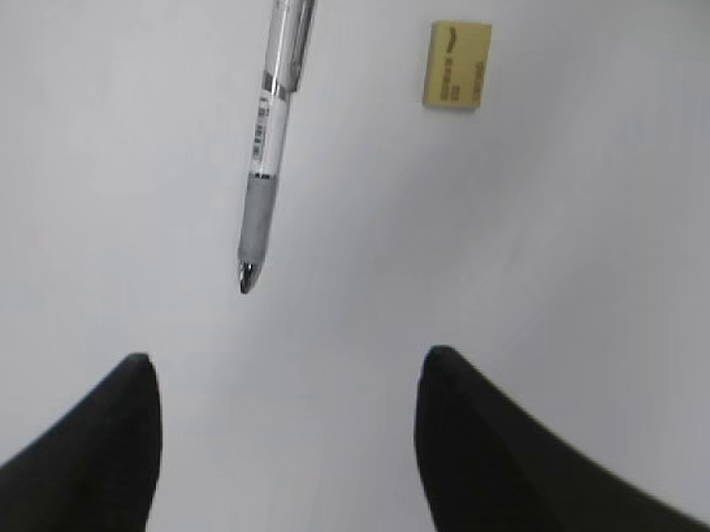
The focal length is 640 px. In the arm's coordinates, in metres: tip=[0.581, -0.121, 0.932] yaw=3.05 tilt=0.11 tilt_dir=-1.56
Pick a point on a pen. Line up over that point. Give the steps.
Pen: pixel (286, 4)
Spot straight below the gripper: (287, 211)
Error right in the picture ~ 0.000 m
Error up in the picture ~ 0.081 m
Picture right, in the arm's axes = (cos(yaw), sin(yaw)) = (cos(3.05), sin(3.05)) = (-0.996, 0.091)
Picture up, in the arm's axes = (-sin(yaw), cos(yaw)) = (-0.091, -0.996)
Move = error right * picture right + error up * picture up = 0.000 * (-0.996, 0.091) + 0.081 * (-0.091, -0.996) = (-0.007, -0.081) m
Goal = tip + move = (0.581, -0.121) + (-0.007, -0.081) = (0.574, -0.202) m
Distance to move = sqrt((-0.007)**2 + (-0.081)**2) = 0.081 m
Already lined up (within 0.02 m)? 0.081 >= 0.02, so no
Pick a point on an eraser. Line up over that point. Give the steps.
Eraser: pixel (459, 46)
Spot straight below the gripper: (287, 211)
Error right in the picture ~ 0.064 m
Error up in the picture ~ 0.067 m
Picture right, in the arm's axes = (cos(yaw), sin(yaw)) = (cos(3.05), sin(3.05)) = (-0.996, 0.091)
Picture up, in the arm's axes = (-sin(yaw), cos(yaw)) = (-0.091, -0.996)
Move = error right * picture right + error up * picture up = 0.064 * (-0.996, 0.091) + 0.067 * (-0.091, -0.996) = (-0.070, -0.061) m
Goal = tip + move = (0.581, -0.121) + (-0.070, -0.061) = (0.511, -0.182) m
Distance to move = sqrt((-0.070)**2 + (-0.061)**2) = 0.093 m
Already lined up (within 0.02 m)? 0.093 >= 0.02, so no
